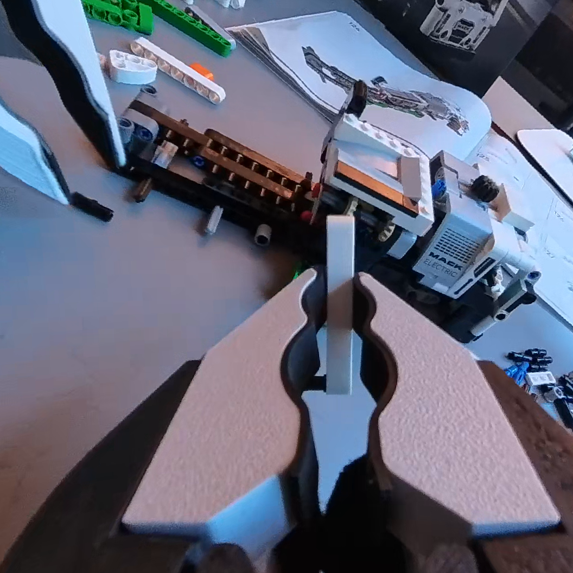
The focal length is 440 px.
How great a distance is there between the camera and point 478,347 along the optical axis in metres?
0.24

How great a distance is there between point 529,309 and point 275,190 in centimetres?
20.0

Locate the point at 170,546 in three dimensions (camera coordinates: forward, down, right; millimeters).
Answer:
(61, 37, -16)

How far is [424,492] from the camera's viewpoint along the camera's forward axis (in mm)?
63

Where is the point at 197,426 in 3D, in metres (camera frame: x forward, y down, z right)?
(0.081, 0.026, -0.015)

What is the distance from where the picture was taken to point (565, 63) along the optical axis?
1144mm

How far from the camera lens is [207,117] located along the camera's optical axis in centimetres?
27.1

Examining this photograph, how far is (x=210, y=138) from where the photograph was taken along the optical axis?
0.731 ft

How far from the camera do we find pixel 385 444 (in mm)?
72

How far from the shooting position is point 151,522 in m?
0.07

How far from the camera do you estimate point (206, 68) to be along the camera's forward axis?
0.30m

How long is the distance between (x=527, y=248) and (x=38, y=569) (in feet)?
0.70

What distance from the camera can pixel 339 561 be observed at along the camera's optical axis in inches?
5.77

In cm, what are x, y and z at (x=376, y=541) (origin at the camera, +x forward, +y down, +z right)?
(14.7, 9.3, 3.4)
